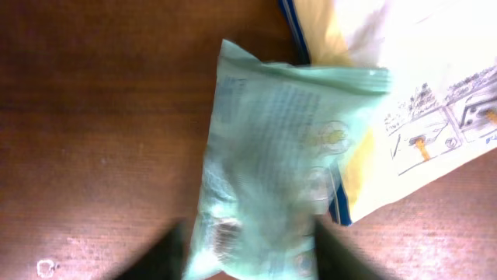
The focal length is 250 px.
**fingertips to the pale green wipes pack near (292, 112), full move in tool frame pls**
right: 2.0cm, up: 3.4cm, forward: 3.5cm

